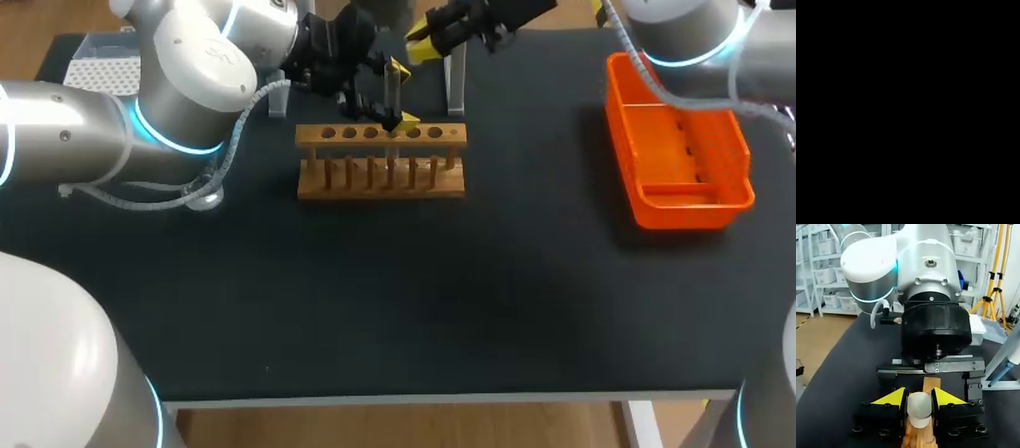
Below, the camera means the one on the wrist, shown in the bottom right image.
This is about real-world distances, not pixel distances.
distance the spot at [861, 362] and the spot at [908, 242]
Roughly is fine.
=> ~15 inches.
Work out how far the spot at [861, 362] is from the camera's viewpoint. Roughly is fine.
=> ~19 inches.
Can you tell how far the spot at [983, 383] is from the camera? Roughly is fine.
=> ~15 inches.
